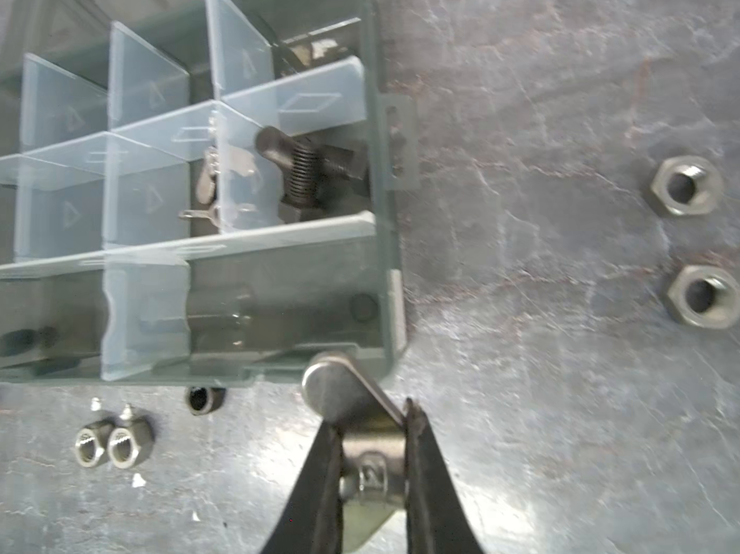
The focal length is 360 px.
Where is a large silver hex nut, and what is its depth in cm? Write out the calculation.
Pixel: (707, 301)
Opposite edges: (699, 326), (713, 266)
Span in the image = √((713 - 699)² + (326 - 266)²) = 62 px
Physical span ≈ 2.4 cm
Distance from the camera = focal length × physical span / span in the image = 360 × 2.4 / 62 = 13.9 cm
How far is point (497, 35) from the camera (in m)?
0.20
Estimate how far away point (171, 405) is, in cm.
23.4
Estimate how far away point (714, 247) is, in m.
0.16
